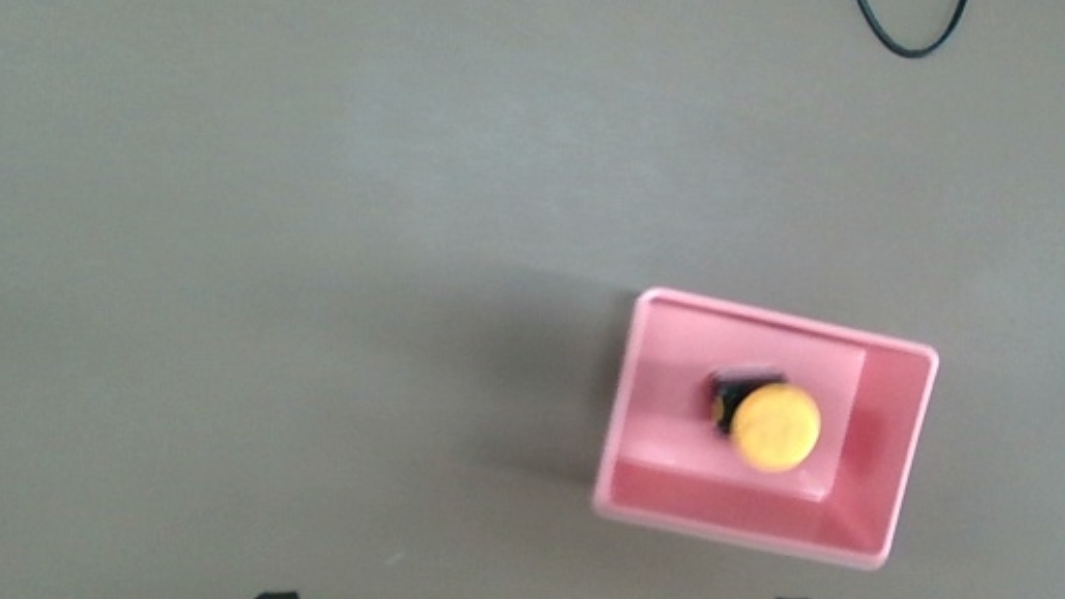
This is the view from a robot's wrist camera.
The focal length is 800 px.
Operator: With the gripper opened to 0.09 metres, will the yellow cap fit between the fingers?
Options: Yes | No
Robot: Yes
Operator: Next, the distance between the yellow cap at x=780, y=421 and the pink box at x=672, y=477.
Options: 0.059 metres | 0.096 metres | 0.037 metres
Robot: 0.096 metres
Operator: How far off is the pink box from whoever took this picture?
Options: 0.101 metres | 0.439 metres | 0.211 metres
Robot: 0.439 metres
